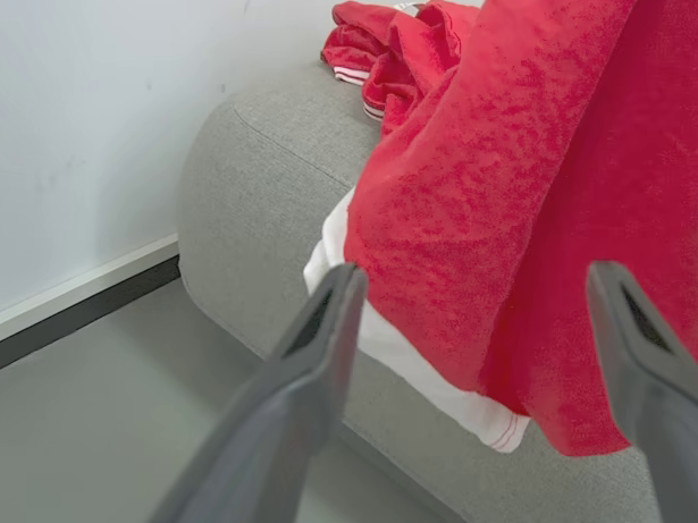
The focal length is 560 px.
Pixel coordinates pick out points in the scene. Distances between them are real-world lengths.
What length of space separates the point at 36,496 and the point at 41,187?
0.294m

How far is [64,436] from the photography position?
633 millimetres

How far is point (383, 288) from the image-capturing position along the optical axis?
0.193 m

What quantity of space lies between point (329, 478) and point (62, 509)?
0.247m

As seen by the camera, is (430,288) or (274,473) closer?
(274,473)

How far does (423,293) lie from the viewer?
19.1 cm

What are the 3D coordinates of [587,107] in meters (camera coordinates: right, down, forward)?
(0.081, -0.053, 0.178)

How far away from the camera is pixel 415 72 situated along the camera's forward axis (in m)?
0.458

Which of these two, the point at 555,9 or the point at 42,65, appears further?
the point at 42,65

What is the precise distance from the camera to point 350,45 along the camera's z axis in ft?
1.810

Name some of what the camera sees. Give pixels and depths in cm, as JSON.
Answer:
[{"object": "hanging garment", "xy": [577, 143], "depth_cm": 18.1}]

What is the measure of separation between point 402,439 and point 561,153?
38.2 centimetres

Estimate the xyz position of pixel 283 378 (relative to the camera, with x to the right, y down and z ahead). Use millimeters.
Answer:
(-9, 17, 85)

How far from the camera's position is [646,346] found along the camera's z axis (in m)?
0.078

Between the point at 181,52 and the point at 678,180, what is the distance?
0.581 meters

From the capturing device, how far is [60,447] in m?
0.623

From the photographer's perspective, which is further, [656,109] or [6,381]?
[6,381]

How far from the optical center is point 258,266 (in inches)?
21.08
